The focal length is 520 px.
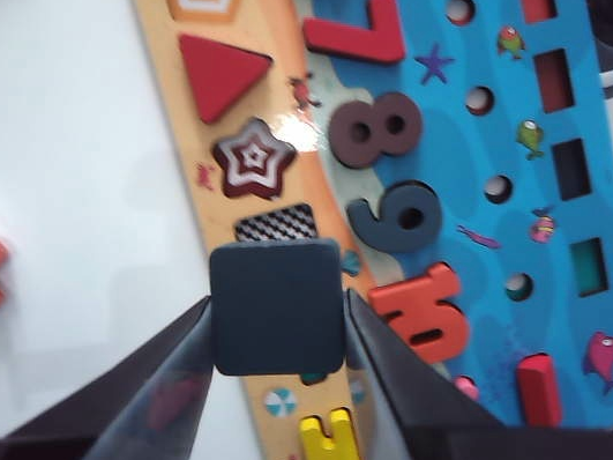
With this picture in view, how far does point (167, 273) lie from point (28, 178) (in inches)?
2.45

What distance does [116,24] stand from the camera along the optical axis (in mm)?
202

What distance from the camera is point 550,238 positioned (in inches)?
8.73

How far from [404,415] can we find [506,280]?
0.17 meters

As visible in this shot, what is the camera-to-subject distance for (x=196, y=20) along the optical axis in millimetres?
202

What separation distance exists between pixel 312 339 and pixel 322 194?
100 millimetres

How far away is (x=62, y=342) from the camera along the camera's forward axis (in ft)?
0.67

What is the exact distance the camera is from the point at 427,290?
0.704 ft

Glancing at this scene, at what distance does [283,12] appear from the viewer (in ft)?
0.66

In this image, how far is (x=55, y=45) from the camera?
19.6 cm

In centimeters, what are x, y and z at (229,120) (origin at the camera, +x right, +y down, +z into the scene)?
(-3.1, -4.3, 20.7)

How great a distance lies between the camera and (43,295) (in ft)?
0.66

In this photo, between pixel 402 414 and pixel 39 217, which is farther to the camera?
pixel 39 217

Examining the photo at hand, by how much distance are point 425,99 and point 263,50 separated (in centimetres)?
6.7

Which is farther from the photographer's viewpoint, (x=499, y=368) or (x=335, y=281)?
(x=499, y=368)

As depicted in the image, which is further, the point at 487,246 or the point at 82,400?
the point at 487,246

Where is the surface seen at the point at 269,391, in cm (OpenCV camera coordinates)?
(-1.6, 6.9, 22.6)

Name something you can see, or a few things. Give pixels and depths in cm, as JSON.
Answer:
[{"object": "cube", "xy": [277, 306], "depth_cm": 12.2}]
